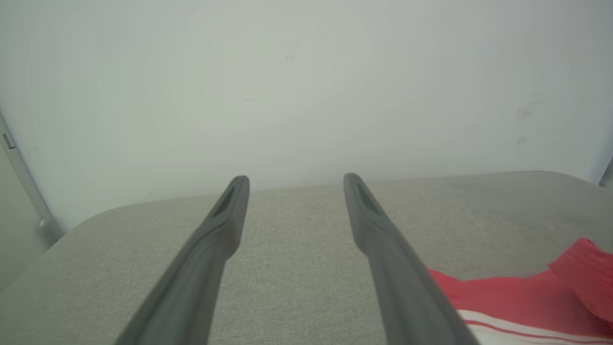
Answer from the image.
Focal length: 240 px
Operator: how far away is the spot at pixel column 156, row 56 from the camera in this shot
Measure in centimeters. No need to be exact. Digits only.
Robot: 50
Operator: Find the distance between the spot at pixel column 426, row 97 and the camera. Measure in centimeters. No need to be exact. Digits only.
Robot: 63
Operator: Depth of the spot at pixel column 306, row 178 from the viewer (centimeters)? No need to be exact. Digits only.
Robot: 68
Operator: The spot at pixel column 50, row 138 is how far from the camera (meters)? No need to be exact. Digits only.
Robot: 0.54
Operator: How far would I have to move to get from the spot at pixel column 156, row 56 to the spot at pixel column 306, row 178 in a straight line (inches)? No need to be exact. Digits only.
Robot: 18
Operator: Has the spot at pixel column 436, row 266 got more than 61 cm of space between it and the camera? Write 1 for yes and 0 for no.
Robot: 0
